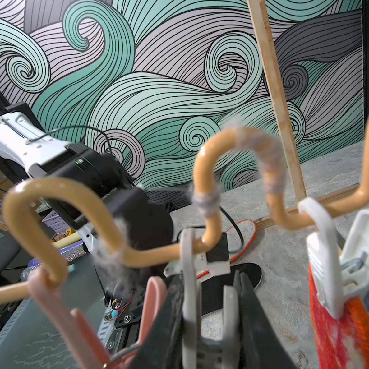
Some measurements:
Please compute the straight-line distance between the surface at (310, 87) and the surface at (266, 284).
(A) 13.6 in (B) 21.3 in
(B)
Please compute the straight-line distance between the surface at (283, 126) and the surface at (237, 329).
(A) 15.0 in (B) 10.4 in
(A)
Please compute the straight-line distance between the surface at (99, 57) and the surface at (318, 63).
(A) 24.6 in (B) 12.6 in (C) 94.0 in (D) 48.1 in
(A)
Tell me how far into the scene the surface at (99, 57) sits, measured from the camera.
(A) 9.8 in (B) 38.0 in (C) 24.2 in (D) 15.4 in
(C)
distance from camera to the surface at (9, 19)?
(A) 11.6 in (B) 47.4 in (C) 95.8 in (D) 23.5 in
(D)
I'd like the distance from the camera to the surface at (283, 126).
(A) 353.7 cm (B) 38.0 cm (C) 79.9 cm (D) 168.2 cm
(B)
